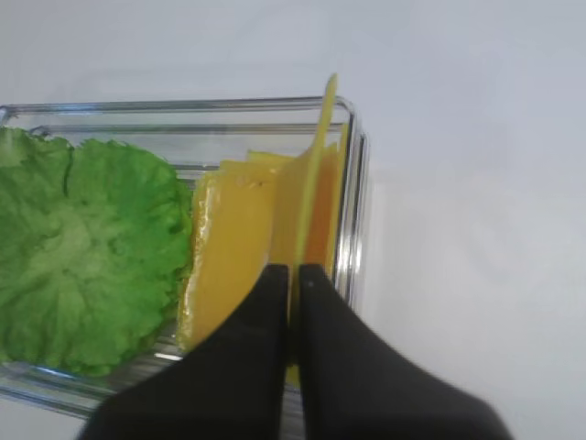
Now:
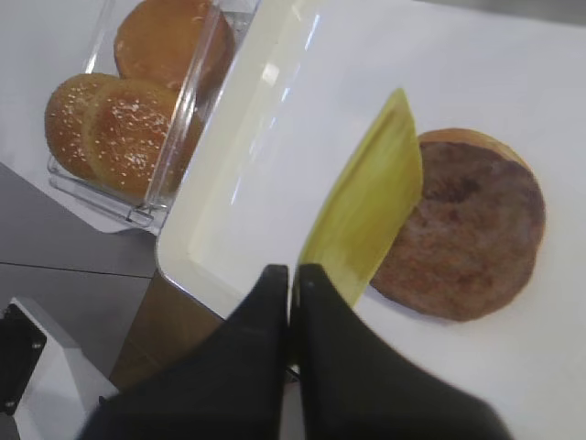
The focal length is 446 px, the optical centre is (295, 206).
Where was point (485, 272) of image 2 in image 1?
out of view
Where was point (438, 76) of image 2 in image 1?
out of view
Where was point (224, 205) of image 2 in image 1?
out of view
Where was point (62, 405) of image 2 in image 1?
out of view
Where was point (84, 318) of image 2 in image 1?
out of view
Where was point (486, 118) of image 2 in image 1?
out of view
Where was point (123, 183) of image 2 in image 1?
out of view
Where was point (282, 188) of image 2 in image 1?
out of view
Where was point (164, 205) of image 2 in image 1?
out of view
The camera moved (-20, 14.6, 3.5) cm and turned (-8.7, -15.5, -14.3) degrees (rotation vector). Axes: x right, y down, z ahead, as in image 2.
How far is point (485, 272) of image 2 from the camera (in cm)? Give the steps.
Same point in image 1: out of view, so can't triangulate
Depth: about 20.5 cm
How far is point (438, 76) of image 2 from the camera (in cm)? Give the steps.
Same point in image 1: out of view, so can't triangulate
Depth: about 27.8 cm
